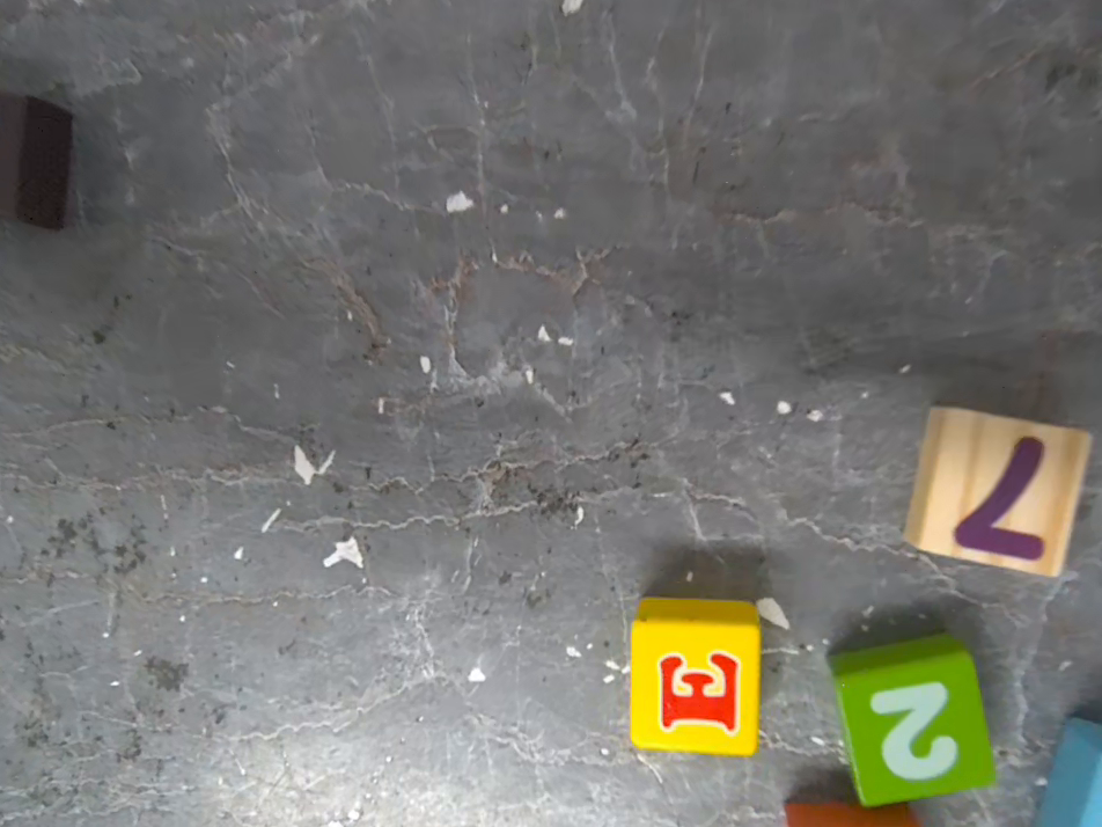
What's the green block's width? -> Around 3.0 cm.
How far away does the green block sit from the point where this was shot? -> Around 17.3 cm.
